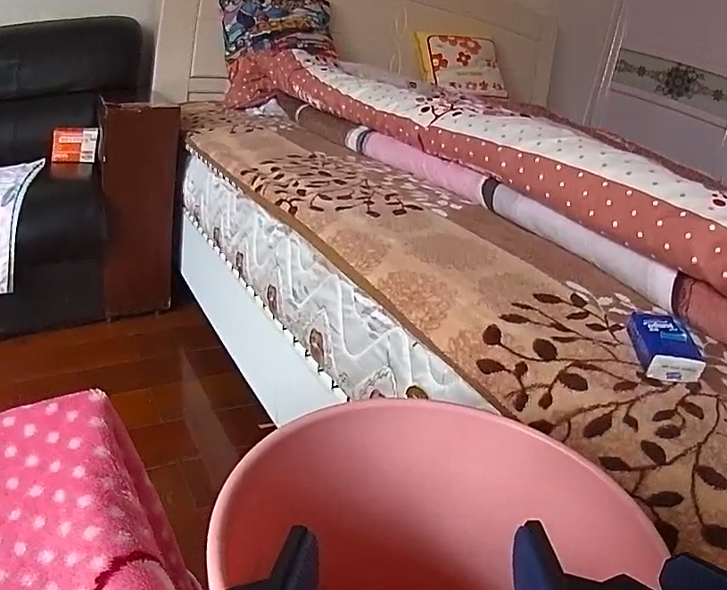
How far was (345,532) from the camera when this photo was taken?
11.96 inches

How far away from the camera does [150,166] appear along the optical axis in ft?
3.941

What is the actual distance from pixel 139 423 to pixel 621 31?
9.849ft

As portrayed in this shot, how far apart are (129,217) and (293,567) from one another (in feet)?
4.200

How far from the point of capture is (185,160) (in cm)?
128.1

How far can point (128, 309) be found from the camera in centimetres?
132.8

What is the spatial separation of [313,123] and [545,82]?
1.637 m

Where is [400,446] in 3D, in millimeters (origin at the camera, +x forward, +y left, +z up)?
(311, -21, -88)

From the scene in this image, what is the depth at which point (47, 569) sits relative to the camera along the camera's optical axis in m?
0.200

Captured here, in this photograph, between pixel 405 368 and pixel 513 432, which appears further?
pixel 405 368

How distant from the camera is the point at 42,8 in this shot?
141.7 cm

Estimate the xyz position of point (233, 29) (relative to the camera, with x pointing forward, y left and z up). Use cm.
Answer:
(162.4, 43.5, 88.2)

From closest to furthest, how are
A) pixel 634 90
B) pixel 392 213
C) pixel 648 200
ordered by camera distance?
1. pixel 648 200
2. pixel 392 213
3. pixel 634 90

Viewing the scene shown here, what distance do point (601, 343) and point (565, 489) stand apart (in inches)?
8.24

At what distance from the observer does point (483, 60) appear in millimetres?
2073

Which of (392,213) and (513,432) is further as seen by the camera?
(392,213)

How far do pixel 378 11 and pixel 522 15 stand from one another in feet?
2.507

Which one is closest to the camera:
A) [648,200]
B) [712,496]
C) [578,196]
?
[712,496]

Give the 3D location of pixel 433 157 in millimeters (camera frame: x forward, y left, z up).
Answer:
(930, -115, 241)

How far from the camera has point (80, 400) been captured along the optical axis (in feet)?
0.980

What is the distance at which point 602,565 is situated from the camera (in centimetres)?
25.6

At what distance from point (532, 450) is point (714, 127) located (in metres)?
2.657

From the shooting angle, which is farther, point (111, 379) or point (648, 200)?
point (111, 379)
